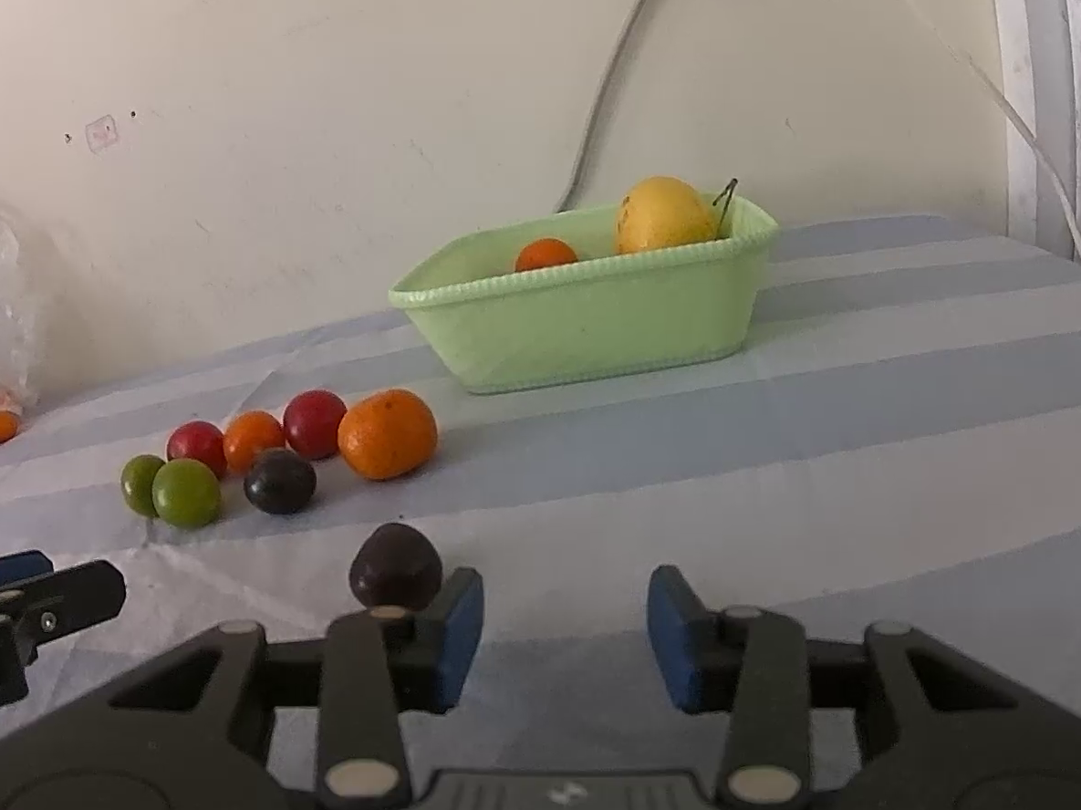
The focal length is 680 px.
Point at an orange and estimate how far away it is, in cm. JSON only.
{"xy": [388, 432], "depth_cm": 23.7}
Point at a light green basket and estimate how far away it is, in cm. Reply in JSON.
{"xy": [611, 313], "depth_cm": 26.8}
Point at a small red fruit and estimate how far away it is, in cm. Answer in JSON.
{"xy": [195, 441], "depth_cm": 26.7}
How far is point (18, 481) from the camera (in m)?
0.342
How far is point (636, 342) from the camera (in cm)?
27.9
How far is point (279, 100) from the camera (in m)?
0.436
